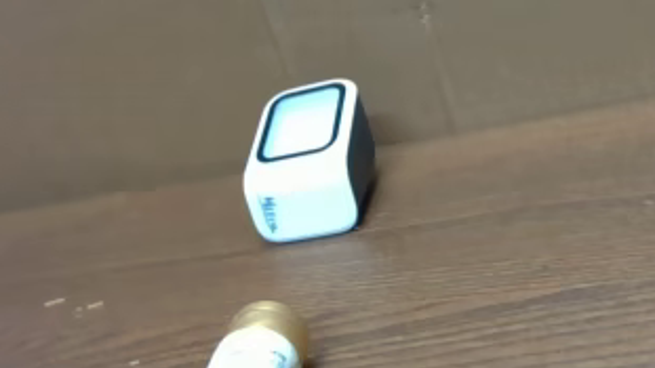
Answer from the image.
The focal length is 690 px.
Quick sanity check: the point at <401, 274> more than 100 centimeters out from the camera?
No

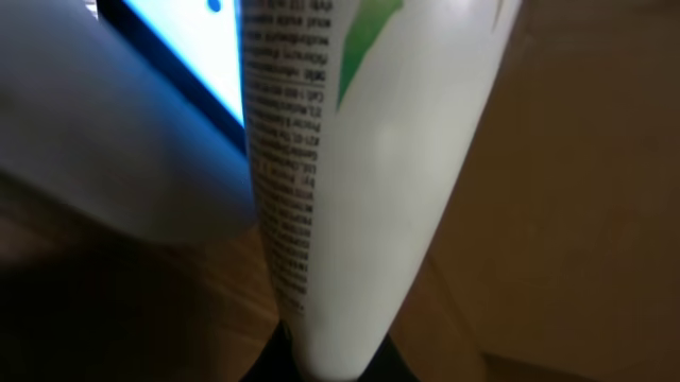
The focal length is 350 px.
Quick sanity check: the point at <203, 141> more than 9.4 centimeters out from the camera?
Yes

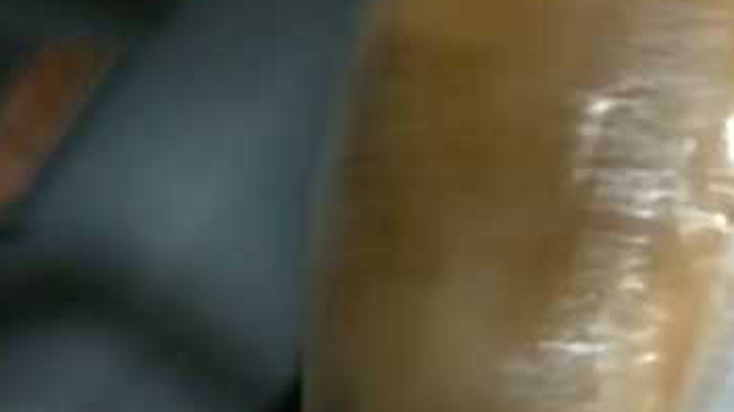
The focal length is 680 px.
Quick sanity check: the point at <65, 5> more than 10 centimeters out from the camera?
No

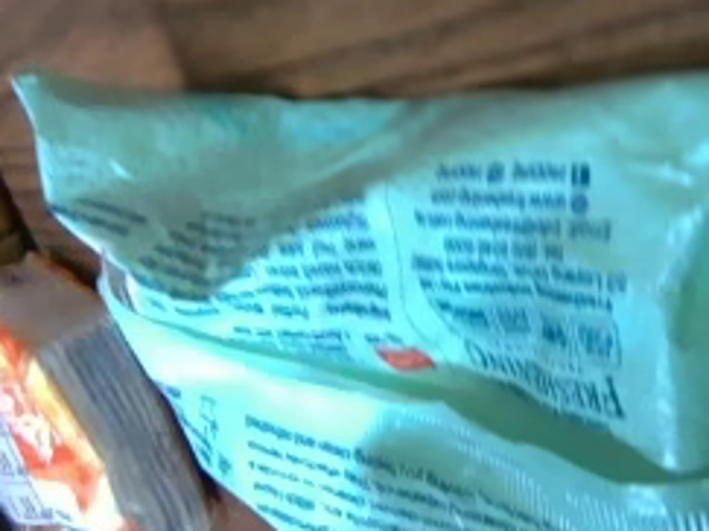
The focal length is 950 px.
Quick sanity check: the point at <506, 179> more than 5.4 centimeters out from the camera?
Yes

